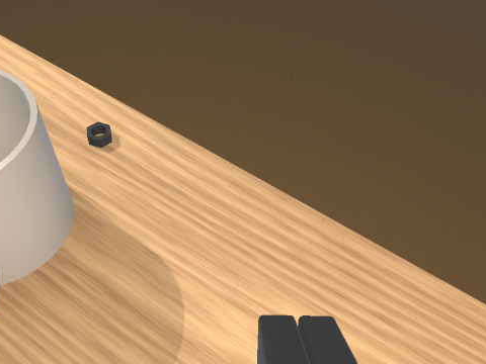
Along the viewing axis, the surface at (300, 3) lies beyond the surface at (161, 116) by 0.6 m.
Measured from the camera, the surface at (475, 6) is 2.1 m away.
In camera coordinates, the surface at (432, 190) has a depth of 1.3 m.
